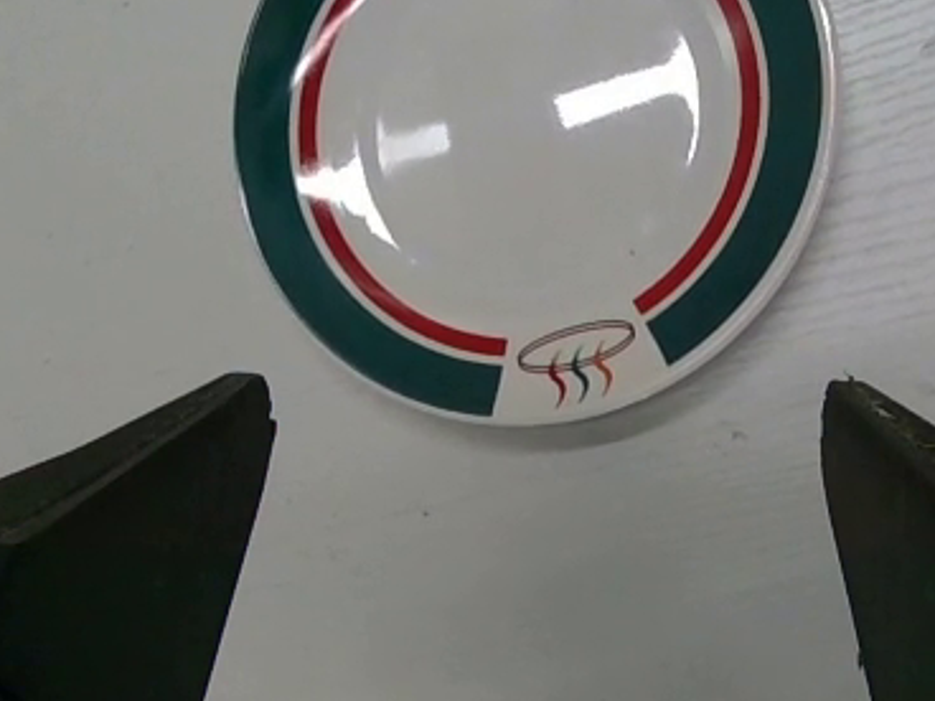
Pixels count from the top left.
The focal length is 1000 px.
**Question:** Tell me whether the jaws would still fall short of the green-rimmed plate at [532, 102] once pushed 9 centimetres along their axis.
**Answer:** Yep

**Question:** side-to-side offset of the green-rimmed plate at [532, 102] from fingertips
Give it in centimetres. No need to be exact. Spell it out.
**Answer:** One centimetre to the left

